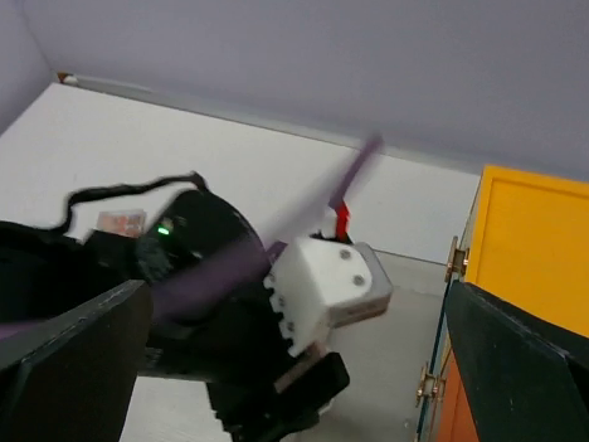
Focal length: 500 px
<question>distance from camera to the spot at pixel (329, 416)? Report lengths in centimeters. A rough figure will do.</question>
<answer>53 centimeters</answer>
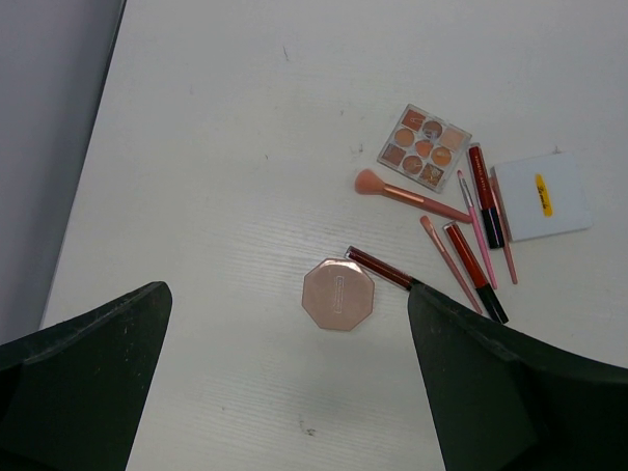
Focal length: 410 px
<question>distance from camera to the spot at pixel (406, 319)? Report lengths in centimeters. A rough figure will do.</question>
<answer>38 centimeters</answer>
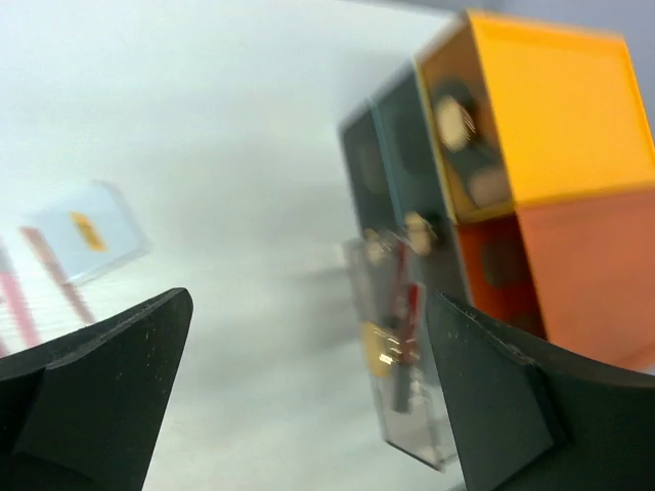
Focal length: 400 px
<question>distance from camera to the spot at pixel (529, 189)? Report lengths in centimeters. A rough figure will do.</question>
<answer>32 centimeters</answer>
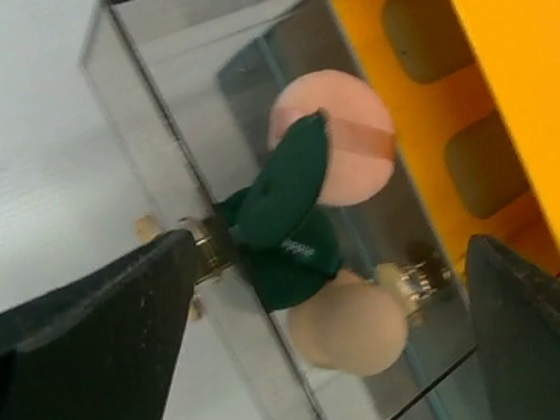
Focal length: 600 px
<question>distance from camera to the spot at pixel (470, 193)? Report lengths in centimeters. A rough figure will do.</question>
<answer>29 centimeters</answer>
